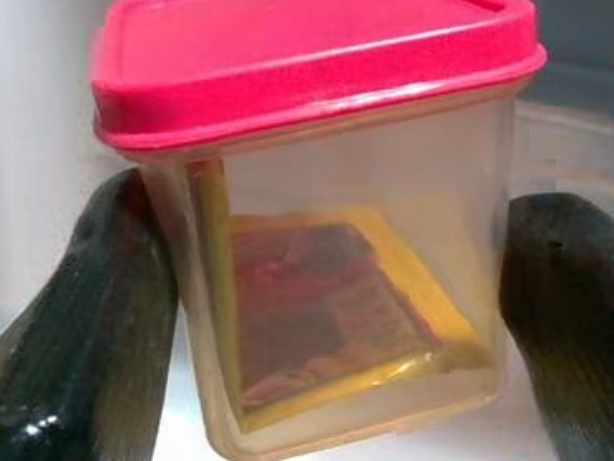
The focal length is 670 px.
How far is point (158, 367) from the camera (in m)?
0.082
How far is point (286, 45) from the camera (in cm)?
8.1
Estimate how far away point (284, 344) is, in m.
0.096
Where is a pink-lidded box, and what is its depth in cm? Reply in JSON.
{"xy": [311, 118], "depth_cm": 7.5}
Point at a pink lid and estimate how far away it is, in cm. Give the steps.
Position in the image: (236, 57)
Opposite edges: (91, 84), (526, 1)
Size in pixels = sqrt((526 - 91)^2 + (84 - 1)^2) = 443 px
Real size ≈ 5.4 cm
Depth = focal length * real size / size in pixels = 670 * 5.4 / 443 = 8.2 cm
